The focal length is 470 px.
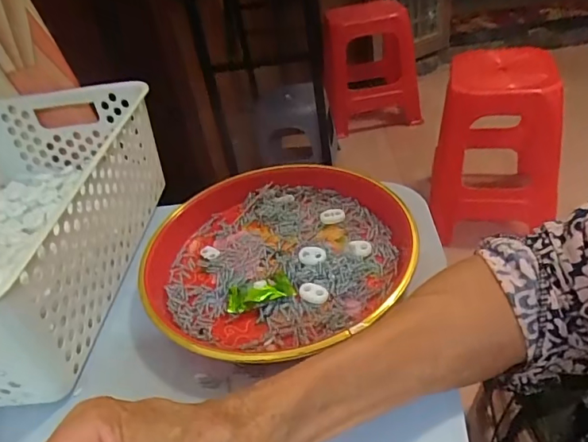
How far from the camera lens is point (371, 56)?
95.06 inches

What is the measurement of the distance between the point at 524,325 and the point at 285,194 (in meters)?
0.26

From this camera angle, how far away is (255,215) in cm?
45.3

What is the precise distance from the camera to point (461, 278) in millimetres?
291

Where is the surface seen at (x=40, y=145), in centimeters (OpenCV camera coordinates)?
(-28.4, -8.4, 52.6)

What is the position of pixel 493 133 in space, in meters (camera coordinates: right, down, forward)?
(0.658, -0.289, 1.550)

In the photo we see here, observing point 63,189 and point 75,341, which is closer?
point 75,341

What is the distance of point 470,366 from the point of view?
270mm

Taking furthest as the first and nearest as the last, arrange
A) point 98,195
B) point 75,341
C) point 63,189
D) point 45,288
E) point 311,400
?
point 63,189, point 98,195, point 75,341, point 45,288, point 311,400

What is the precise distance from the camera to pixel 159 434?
0.19 metres

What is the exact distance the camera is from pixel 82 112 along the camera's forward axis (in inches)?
19.98

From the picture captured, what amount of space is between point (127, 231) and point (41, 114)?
19.5 centimetres

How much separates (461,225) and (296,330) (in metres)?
1.20

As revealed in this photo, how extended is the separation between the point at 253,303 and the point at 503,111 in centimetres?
114.0

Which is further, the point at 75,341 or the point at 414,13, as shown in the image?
the point at 414,13

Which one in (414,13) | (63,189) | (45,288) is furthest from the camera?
(414,13)

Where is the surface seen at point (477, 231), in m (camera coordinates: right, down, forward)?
(0.560, 0.033, 1.438)

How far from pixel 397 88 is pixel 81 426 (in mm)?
2393

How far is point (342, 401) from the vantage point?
0.24 m

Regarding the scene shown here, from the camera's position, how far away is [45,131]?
20.29 inches

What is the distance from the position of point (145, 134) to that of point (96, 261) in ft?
0.50

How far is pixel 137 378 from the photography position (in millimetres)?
339

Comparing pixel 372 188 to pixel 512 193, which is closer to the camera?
pixel 372 188
